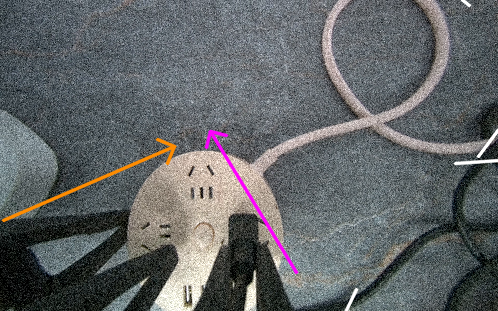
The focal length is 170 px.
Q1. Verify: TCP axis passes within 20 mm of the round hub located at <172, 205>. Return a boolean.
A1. False

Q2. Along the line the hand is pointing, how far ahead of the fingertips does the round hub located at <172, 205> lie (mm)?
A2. 30 mm.

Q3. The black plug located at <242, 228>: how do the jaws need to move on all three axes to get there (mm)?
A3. Left by 1 mm; up by 5 mm; forward by 11 mm.

